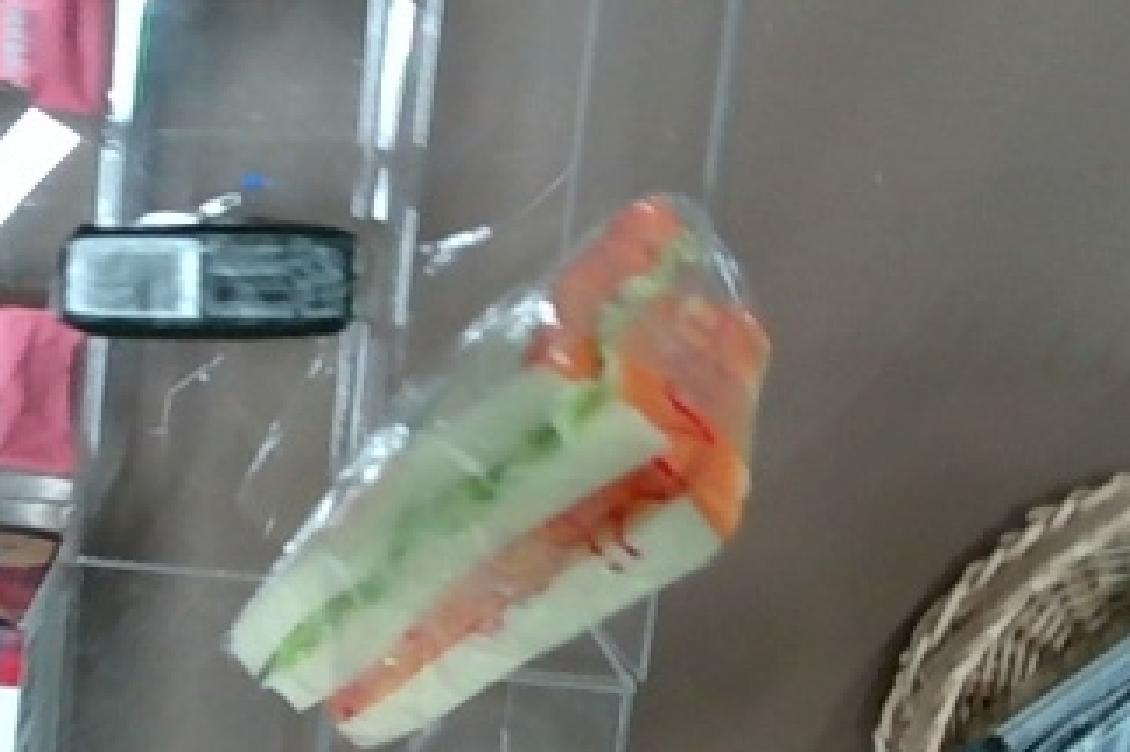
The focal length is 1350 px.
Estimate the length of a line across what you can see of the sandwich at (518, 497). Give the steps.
Actual size ≈ 14.4 cm
Edges: (272, 687), (755, 316)
Size in the image = √((755 - 272)² + (687 - 316)²) = 609 px
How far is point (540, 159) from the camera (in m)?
0.470
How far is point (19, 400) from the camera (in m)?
0.416
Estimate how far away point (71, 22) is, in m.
0.401
